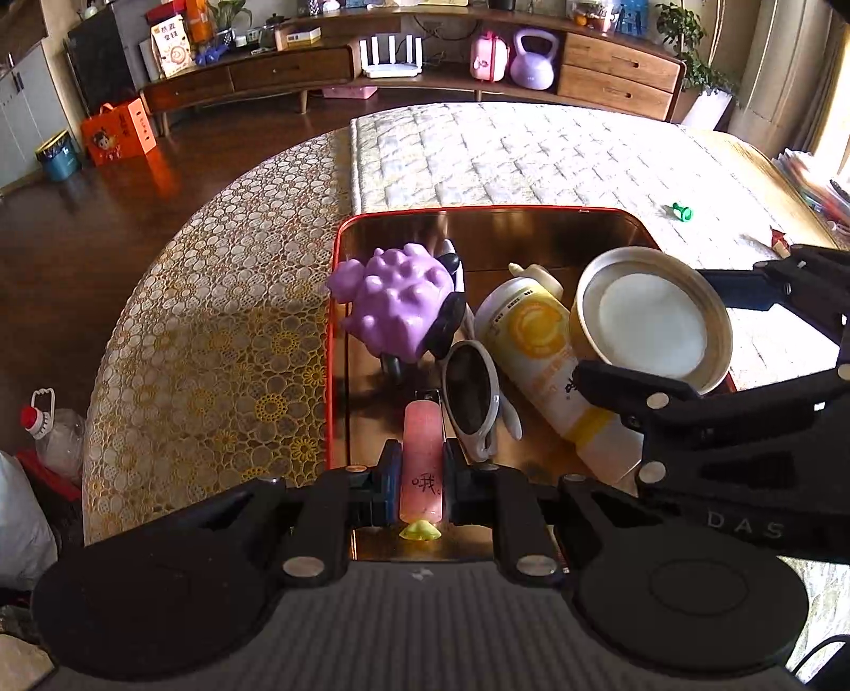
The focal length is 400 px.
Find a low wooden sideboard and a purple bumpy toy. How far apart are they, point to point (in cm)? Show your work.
Low wooden sideboard: at (621, 73), depth: about 112.3 cm
Purple bumpy toy: at (402, 298), depth: about 15.7 cm
Gap in the image plane: about 134.4 cm
Depth gap = 112.3 - 15.7 = 96.6 cm
Total distance = sqrt(gap in the image plane^2 + depth gap^2) = sqrt(134.4^2 + 96.6^2) = 165.5 cm
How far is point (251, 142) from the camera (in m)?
1.40
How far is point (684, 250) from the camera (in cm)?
28.6
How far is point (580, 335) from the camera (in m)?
0.15
